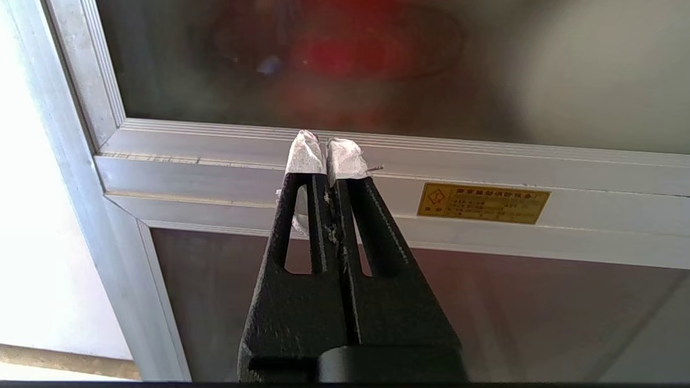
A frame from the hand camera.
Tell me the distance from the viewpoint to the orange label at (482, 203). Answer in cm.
approximately 32.0 cm

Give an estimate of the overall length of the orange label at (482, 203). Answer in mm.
approximately 97 mm

